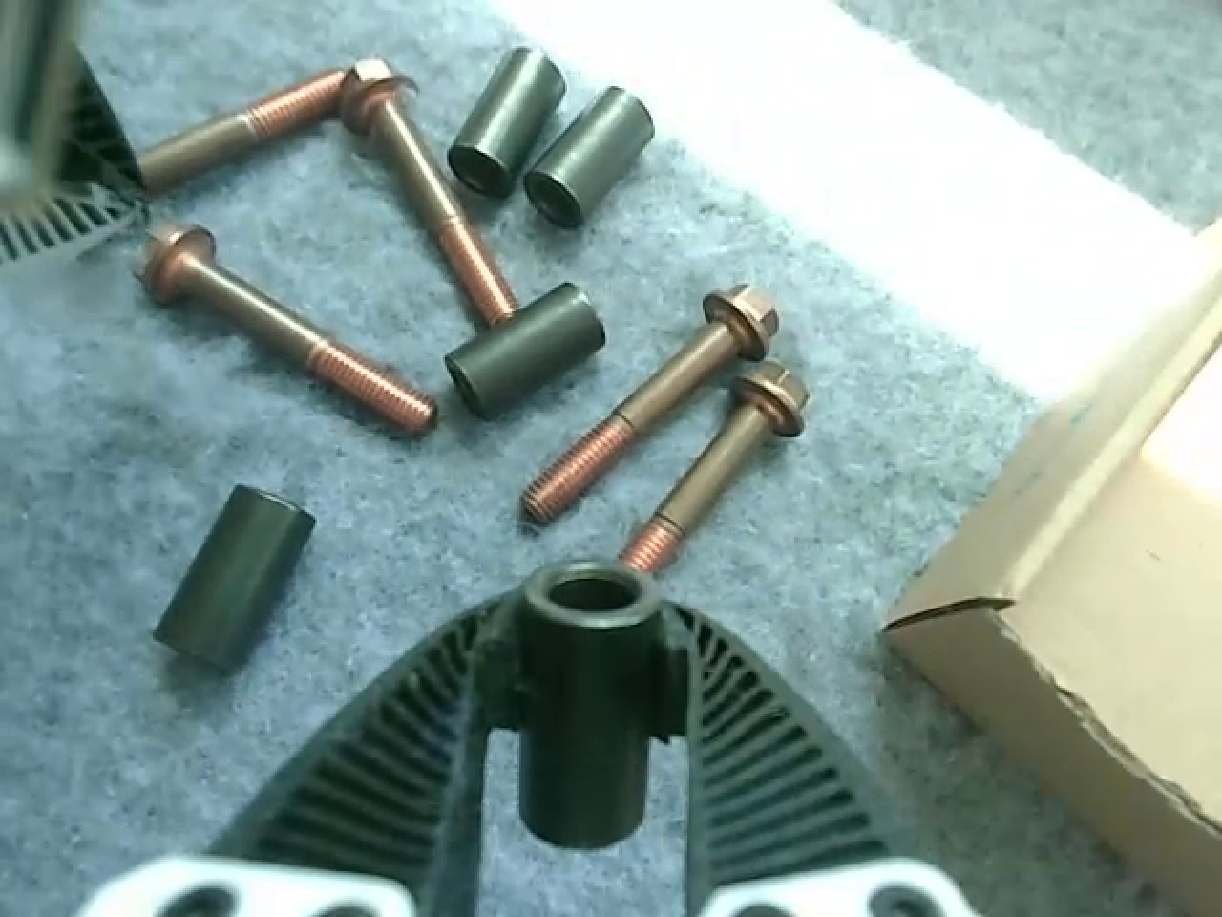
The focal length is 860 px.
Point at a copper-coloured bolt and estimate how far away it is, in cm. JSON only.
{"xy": [745, 319], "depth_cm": 20.0}
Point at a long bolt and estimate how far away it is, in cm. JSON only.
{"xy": [180, 258], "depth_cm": 19.1}
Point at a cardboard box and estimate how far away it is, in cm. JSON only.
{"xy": [1062, 619], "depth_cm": 20.1}
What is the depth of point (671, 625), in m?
0.122
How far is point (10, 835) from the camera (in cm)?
16.4
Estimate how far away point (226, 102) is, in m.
0.218
